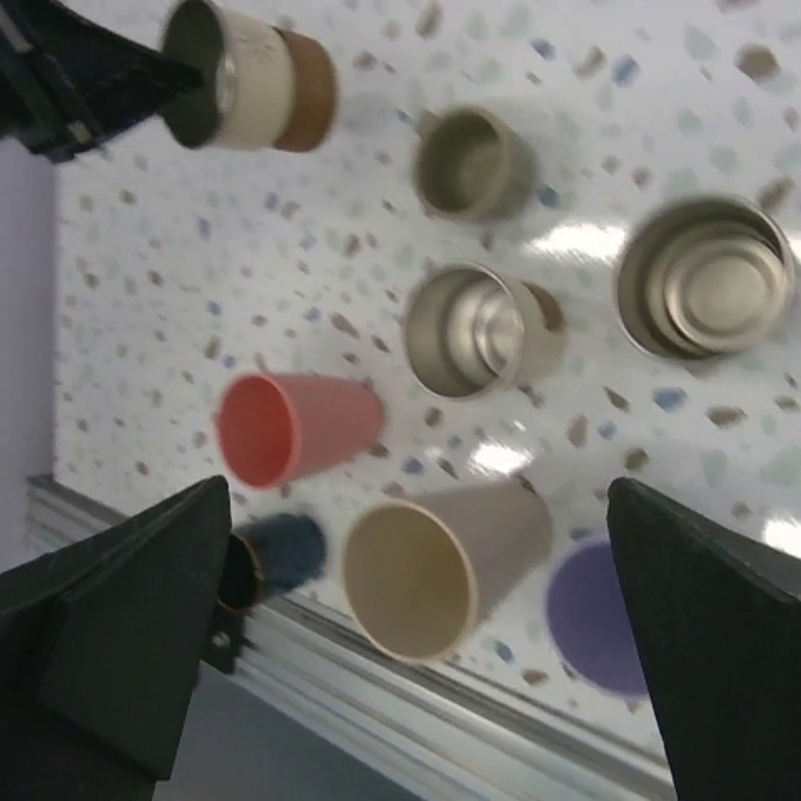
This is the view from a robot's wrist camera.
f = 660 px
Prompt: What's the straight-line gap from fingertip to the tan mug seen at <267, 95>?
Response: 29.0 cm

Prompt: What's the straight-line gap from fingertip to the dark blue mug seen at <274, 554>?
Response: 37.0 cm

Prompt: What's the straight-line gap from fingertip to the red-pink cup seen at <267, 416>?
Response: 33.5 cm

